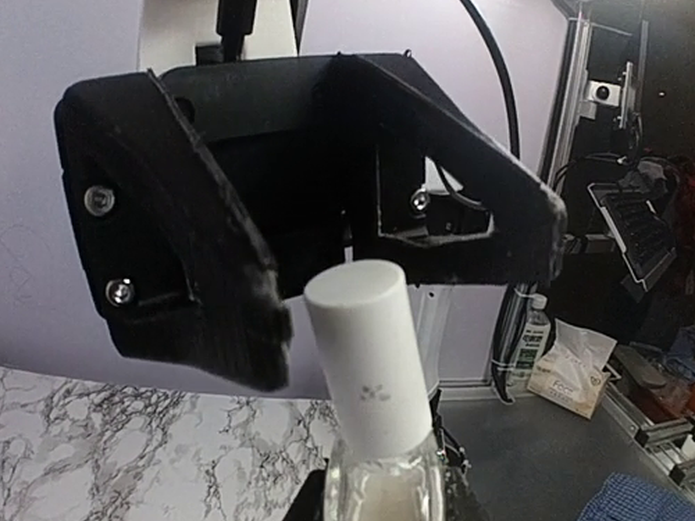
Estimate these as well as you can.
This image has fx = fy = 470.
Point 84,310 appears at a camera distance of 71.2cm.
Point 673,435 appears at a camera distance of 68.9cm.
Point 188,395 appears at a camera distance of 72.1cm.
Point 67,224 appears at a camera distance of 66.0cm.
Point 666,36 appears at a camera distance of 113.6cm.
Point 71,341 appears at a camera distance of 72.8cm.
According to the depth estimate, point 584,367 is 77.7cm from the camera.
